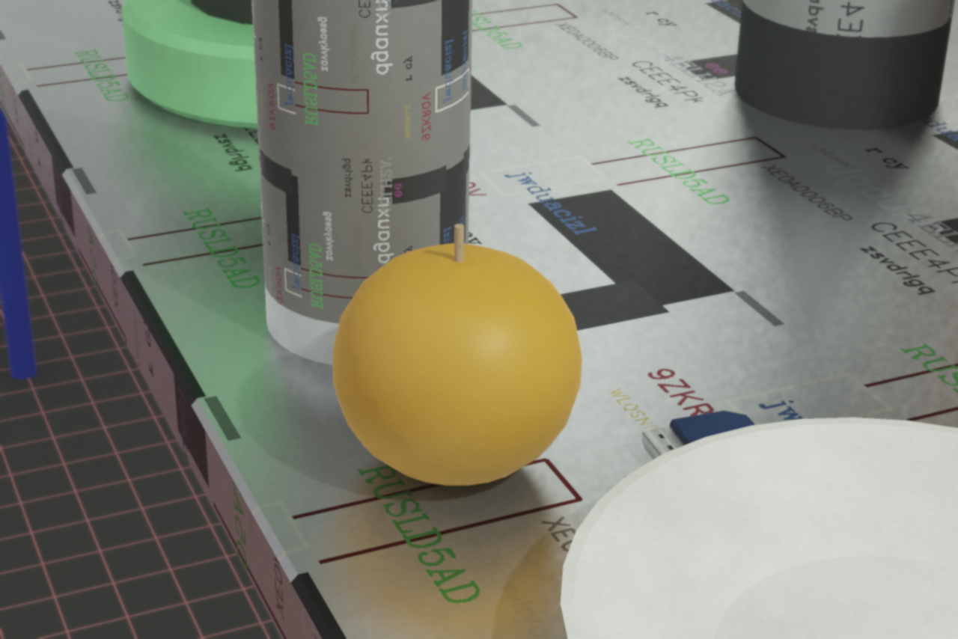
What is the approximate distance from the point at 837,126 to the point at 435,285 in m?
0.316

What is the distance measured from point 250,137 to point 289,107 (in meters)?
0.198

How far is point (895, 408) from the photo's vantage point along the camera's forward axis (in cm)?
51.6

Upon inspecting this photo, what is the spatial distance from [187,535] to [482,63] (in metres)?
0.978

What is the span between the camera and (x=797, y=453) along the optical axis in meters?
0.458

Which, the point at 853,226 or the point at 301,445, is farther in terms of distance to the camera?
the point at 853,226

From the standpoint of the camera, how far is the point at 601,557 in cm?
41.3

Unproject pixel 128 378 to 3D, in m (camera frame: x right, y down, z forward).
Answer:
(-0.389, 0.066, 1.908)

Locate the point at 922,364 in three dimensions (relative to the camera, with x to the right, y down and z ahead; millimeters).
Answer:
(139, 14, 540)

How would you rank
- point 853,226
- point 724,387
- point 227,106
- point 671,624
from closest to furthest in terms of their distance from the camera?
1. point 671,624
2. point 724,387
3. point 853,226
4. point 227,106

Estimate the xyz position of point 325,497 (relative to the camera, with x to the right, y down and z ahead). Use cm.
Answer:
(-4.2, 4.8, 46.9)

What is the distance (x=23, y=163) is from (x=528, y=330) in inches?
82.61

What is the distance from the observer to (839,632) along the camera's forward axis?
0.416m

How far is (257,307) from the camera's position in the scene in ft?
1.854

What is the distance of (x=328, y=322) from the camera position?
0.526 meters

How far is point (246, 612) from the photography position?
1.550 meters

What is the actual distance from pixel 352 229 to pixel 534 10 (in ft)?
1.178

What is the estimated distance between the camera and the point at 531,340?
0.445 metres

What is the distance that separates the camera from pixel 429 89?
0.496m

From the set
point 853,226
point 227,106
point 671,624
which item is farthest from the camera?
point 227,106

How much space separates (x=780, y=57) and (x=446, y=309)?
0.317 metres

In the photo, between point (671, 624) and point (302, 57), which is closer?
point (671, 624)
